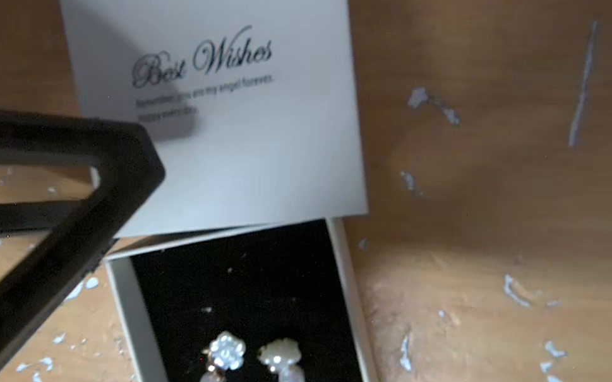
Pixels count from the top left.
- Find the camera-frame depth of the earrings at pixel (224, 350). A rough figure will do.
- About 6 in.
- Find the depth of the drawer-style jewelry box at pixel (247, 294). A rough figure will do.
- About 5 in.
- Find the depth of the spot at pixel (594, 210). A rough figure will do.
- About 6 in.
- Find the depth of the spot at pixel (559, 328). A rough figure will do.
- About 6 in.
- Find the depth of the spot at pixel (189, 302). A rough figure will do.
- About 6 in.
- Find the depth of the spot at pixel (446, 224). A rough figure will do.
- About 6 in.
